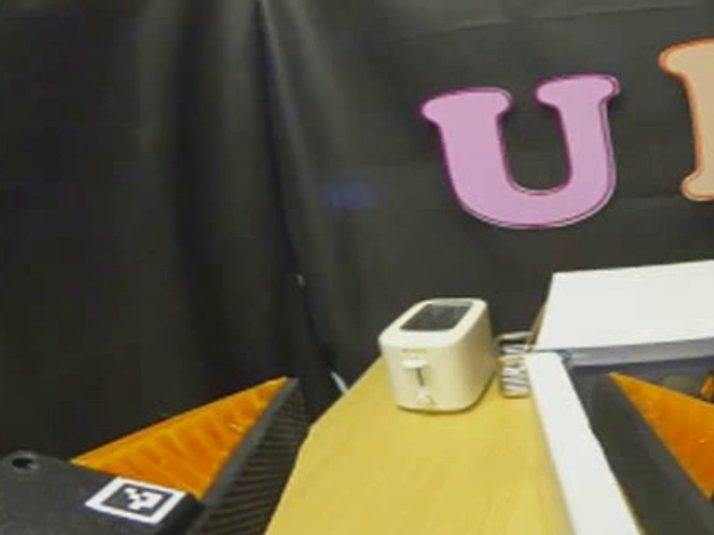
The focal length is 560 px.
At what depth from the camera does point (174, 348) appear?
87.2 centimetres

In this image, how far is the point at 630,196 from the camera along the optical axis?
0.78 m

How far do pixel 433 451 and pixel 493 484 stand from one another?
12.3cm

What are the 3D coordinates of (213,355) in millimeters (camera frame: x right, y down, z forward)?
(-253, 181, 934)

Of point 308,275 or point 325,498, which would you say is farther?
point 308,275

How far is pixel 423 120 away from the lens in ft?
2.86

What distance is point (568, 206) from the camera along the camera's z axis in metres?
0.83

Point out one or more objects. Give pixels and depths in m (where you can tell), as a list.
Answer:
- black booth wall [31, 117]: 0.651 m
- white microwave [701, 309]
- wooden table [409, 528]: 0.593 m
- small white toaster [438, 352]: 0.739 m

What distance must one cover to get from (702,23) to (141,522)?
0.90m

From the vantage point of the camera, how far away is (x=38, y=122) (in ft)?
2.17

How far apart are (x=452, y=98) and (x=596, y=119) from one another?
0.778 feet

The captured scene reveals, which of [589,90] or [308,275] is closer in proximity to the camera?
[589,90]

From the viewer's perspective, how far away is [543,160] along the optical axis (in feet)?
2.70

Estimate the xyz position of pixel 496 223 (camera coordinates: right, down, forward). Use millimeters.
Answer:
(232, -80, 887)

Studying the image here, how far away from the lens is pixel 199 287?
0.92 m

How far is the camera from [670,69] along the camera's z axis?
0.67 metres

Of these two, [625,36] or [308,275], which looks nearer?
[625,36]

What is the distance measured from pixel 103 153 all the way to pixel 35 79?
16.8 centimetres
